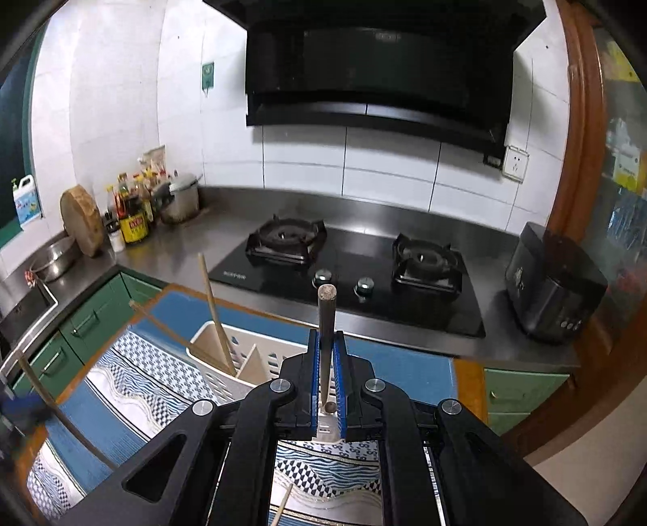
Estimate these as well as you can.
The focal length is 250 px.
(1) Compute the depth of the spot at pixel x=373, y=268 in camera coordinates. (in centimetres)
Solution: I'd say 71 centimetres.
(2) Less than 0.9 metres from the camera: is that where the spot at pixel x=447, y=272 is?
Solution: Yes
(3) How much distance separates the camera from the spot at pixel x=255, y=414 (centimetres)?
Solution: Maybe 6 centimetres.
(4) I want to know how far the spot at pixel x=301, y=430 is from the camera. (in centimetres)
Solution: 6 centimetres from the camera.
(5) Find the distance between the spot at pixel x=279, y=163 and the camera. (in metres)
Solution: That's 0.89 metres.
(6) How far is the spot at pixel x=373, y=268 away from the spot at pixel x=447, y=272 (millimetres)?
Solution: About 215 millimetres, straight-line.
